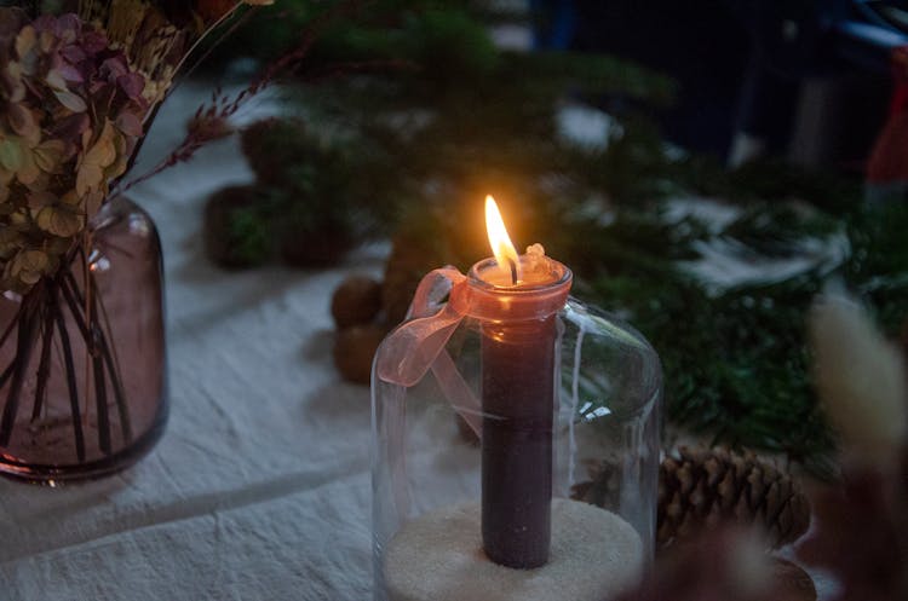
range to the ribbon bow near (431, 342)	560 millimeters
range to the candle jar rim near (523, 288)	530 millimeters
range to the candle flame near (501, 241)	541 millimeters
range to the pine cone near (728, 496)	593 millimeters
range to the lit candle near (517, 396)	538 millimeters
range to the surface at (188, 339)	810 millimeters
